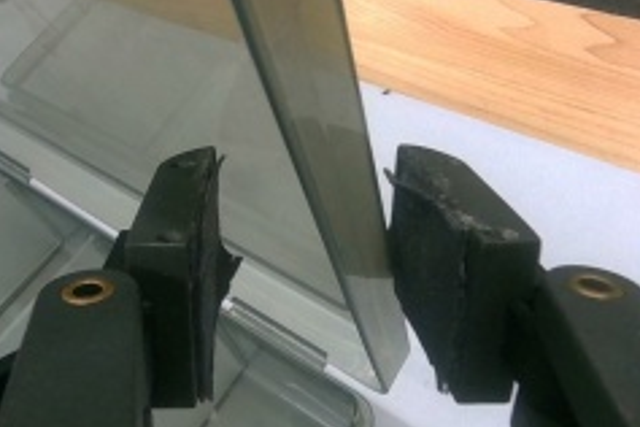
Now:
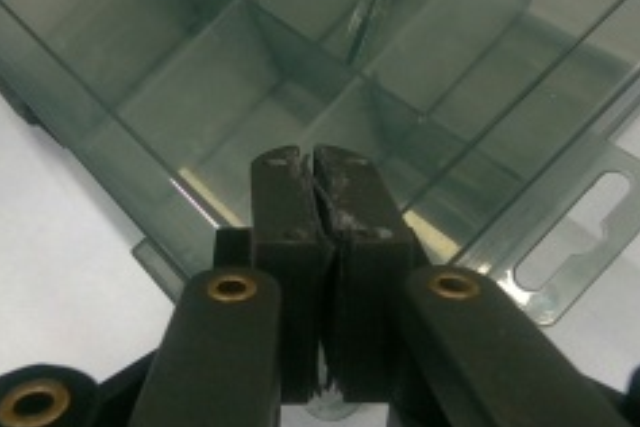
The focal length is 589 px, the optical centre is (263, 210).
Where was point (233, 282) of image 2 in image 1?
on the gripper
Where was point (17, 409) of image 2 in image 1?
on the gripper
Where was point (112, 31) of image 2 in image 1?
out of view
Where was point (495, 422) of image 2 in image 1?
on the gripper
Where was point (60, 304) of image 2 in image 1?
out of view
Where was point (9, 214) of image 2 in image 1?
out of view
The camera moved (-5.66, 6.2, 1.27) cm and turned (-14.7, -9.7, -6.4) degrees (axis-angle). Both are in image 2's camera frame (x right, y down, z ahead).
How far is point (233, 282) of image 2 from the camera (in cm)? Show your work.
In image 1: it moves with the camera, so can't triangulate
Estimated depth ~ 7.8 cm
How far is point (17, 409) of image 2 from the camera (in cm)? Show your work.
In image 1: it moves with the camera, so can't triangulate
Estimated depth ~ 6.1 cm
